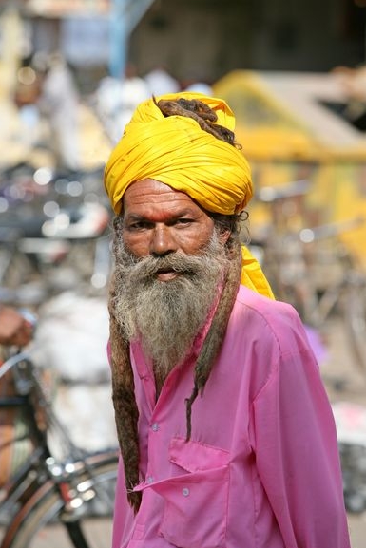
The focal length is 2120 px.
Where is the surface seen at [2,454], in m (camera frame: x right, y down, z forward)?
(-0.57, 0.57, 6.68)

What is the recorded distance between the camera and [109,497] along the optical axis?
675 cm

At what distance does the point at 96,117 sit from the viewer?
50.6ft

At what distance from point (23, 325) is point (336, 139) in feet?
38.0

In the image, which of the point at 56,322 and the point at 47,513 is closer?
the point at 47,513

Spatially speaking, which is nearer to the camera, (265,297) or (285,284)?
(265,297)

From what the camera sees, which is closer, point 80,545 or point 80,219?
point 80,545

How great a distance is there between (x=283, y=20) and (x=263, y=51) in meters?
0.91

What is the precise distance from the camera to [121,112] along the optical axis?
22081 millimetres

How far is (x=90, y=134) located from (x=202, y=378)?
1191 inches

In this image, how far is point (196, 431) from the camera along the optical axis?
13.6 ft

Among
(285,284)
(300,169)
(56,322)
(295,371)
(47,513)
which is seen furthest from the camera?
(300,169)

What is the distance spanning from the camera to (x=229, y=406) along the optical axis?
13.5 ft

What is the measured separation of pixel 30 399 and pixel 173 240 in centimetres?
233

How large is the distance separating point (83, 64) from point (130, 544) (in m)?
41.5

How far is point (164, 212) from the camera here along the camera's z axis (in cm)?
426

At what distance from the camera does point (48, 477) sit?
6.42m

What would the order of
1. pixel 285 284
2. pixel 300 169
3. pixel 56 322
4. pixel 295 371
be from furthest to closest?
pixel 300 169
pixel 285 284
pixel 56 322
pixel 295 371

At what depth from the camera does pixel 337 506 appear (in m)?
4.12

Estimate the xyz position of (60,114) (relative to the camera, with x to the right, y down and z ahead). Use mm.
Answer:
(-1709, -2225, 29491)

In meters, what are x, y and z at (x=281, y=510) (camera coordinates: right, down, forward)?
(0.19, 0.45, 4.06)

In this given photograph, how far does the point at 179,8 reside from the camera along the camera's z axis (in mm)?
52519

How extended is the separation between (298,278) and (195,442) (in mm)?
10366
